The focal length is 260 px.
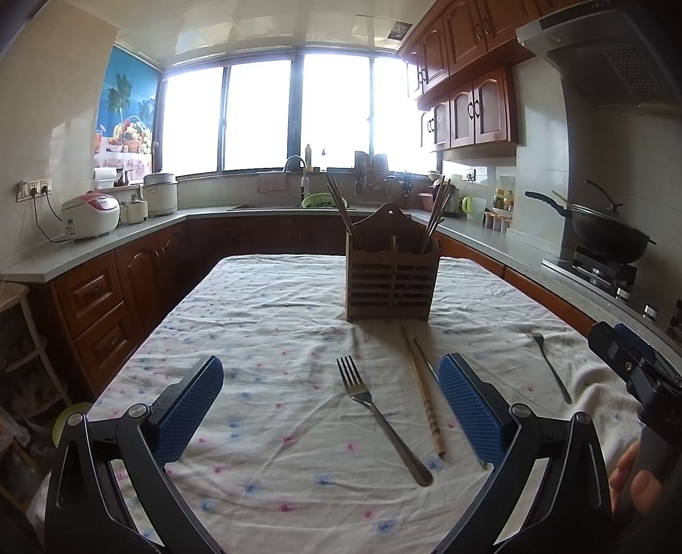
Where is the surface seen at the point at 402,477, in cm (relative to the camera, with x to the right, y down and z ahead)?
(6.1, 16.3, 16.5)

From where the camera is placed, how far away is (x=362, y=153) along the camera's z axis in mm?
1877

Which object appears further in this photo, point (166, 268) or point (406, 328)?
point (166, 268)

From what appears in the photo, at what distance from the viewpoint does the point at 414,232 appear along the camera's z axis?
0.43 meters

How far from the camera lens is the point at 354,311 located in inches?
16.44

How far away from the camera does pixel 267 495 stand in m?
0.15

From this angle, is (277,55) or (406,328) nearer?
(406,328)

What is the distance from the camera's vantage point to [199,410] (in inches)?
3.11

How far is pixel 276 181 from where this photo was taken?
1956 millimetres

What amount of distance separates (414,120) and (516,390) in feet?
7.67

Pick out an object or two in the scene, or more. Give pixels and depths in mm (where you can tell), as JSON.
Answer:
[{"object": "sink", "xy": [294, 204]}, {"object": "metal chopstick", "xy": [423, 355], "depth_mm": 329}, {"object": "rice cooker", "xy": [89, 212]}, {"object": "white flowered cloth", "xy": [264, 341], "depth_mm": 355}, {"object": "black wok", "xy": [605, 230]}, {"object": "metal fork", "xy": [379, 416], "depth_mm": 235}]

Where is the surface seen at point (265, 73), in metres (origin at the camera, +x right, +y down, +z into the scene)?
(-0.567, -1.876, 1.798)

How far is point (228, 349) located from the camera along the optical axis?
330mm

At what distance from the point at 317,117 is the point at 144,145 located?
5.210 ft

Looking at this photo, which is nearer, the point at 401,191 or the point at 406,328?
the point at 406,328

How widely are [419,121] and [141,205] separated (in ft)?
7.11

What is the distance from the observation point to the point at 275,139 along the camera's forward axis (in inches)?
80.16

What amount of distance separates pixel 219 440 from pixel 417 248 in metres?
0.40
